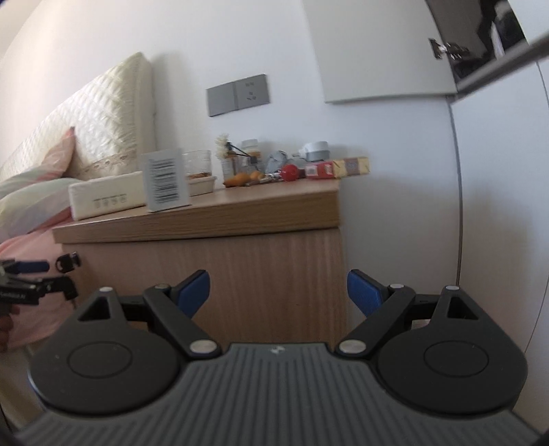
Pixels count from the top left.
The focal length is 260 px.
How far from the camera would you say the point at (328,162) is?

Roughly 30.5 centimeters.

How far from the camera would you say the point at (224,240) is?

Roughly 20.0 centimeters.

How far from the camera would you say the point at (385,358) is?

Roughly 5.0 centimeters.

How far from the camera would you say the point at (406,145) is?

Roughly 56.9 centimeters.

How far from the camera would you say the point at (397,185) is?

Roughly 59.4 centimeters.

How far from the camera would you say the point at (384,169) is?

Roughly 59.5 centimeters.

